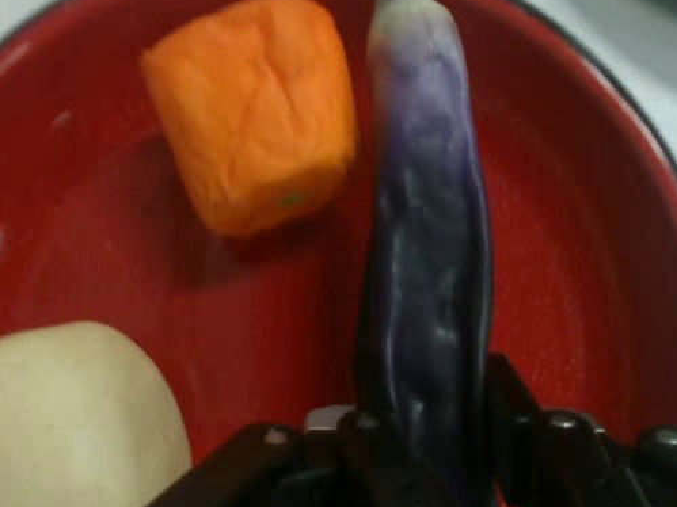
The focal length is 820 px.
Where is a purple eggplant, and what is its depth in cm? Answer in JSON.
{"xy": [426, 297], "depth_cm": 16.9}
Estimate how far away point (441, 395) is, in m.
0.166
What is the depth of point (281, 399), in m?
0.258
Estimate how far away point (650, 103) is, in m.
0.261
